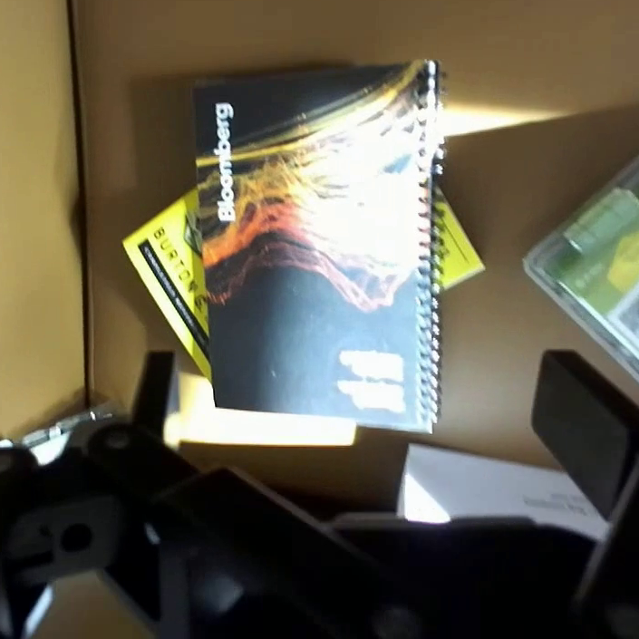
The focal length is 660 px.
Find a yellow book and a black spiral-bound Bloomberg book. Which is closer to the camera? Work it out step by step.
Yellow book: at (163, 247), depth ≈ 47.2 cm
Black spiral-bound Bloomberg book: at (320, 141), depth ≈ 40.7 cm
Compare the depths: 40.7 < 47.2
Closer: black spiral-bound Bloomberg book
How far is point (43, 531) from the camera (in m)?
0.110
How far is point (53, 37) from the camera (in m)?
0.517
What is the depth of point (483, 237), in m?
0.434
